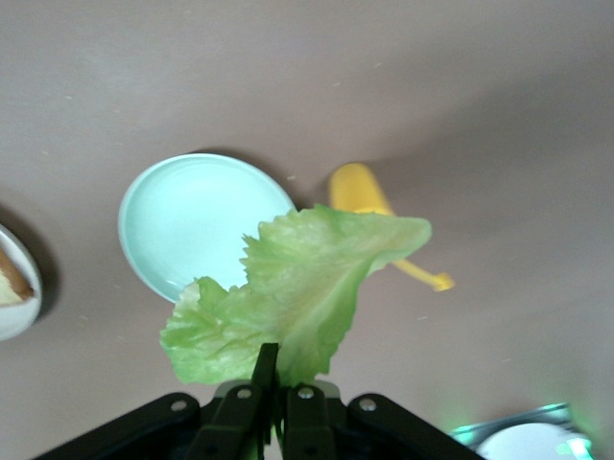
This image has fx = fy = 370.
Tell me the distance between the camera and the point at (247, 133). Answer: ~15.1 inches
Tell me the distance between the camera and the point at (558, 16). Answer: ~13.3 inches
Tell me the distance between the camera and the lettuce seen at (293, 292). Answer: ~6.0 inches
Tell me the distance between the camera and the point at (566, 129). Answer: ~14.9 inches
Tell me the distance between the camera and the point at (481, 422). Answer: ~22.9 inches
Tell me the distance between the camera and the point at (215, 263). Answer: ~17.6 inches
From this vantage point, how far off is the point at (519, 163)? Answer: ~15.5 inches
